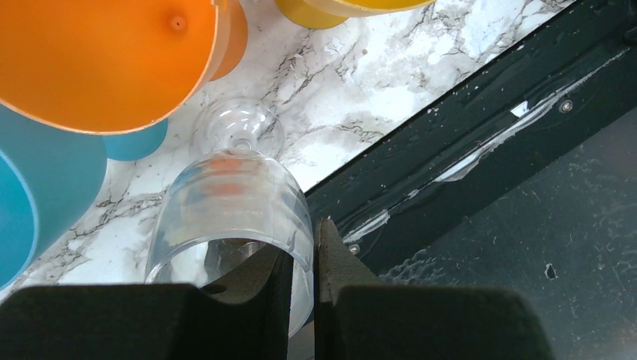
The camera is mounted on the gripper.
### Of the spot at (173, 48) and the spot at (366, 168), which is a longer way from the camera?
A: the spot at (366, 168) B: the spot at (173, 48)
A

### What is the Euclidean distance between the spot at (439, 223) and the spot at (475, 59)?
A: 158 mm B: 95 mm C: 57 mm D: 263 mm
A

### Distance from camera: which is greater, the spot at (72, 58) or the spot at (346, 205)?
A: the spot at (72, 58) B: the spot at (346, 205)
B

